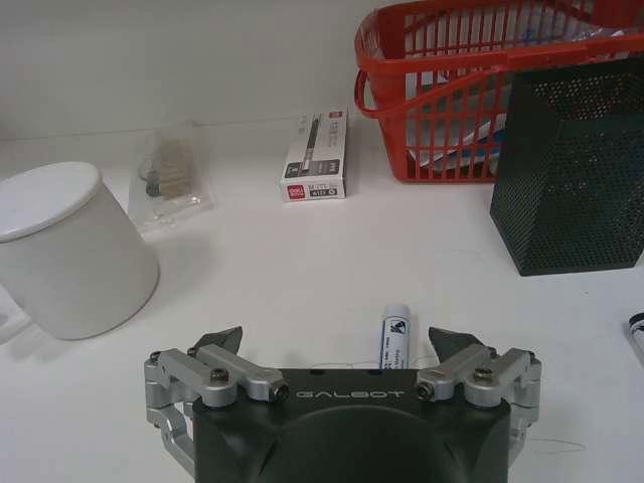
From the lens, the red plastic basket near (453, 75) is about 27.0 cm away.
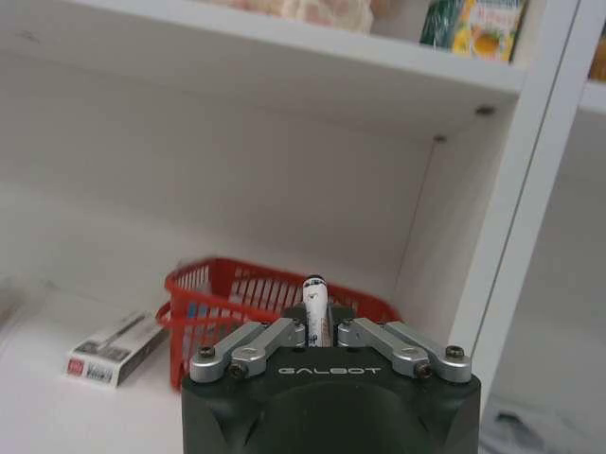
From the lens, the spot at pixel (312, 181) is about 50.3 cm away.
